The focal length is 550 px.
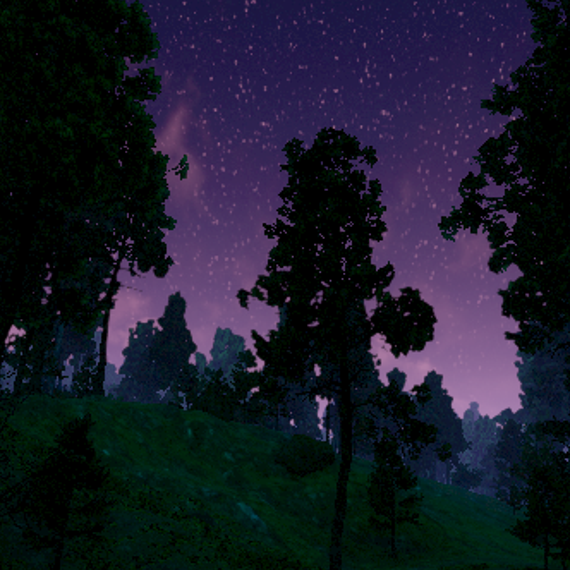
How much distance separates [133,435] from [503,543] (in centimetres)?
3475

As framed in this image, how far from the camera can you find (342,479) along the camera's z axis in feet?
78.8

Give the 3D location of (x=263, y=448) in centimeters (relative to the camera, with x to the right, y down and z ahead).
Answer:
(-223, 1660, 5346)

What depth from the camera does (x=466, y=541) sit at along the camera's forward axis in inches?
1777

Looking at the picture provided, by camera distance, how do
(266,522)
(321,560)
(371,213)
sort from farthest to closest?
(266,522) > (321,560) > (371,213)

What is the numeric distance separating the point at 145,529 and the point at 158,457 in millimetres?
16008

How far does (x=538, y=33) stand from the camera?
4569cm

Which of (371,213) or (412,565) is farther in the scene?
(412,565)

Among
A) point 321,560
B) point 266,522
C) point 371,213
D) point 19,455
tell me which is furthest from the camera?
point 266,522

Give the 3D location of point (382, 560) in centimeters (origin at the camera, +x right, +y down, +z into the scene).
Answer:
(725, 2084, 3977)

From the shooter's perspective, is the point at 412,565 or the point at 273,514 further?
the point at 273,514

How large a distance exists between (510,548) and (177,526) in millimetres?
32361

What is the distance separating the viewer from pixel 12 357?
247 feet

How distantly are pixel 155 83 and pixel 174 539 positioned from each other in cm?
2282

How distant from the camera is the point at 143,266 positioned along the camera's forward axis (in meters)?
59.4

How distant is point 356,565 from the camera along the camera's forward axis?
3784cm

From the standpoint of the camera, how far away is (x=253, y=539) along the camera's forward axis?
35747mm

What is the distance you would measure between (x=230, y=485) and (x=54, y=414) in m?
15.9

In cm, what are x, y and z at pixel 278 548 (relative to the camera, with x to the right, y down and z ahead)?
(-45, 1840, 3642)

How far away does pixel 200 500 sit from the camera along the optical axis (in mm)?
37254

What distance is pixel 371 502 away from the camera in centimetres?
4237

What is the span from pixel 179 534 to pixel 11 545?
10.2 meters
